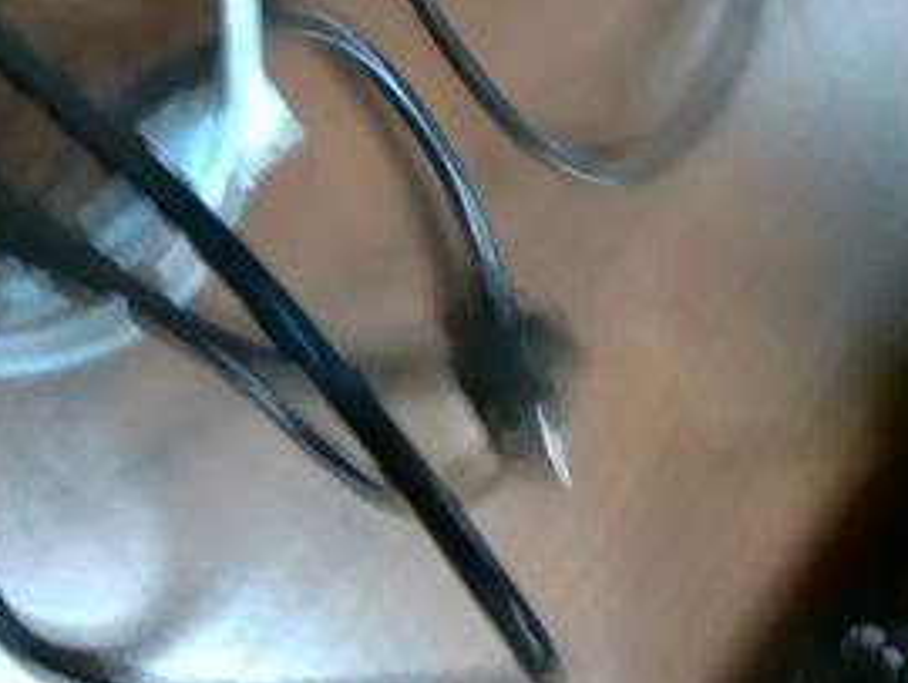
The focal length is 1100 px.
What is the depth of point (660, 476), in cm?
23.5
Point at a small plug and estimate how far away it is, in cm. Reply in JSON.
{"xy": [509, 344], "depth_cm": 21.2}
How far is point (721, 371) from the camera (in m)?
0.24
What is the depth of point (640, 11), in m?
0.23
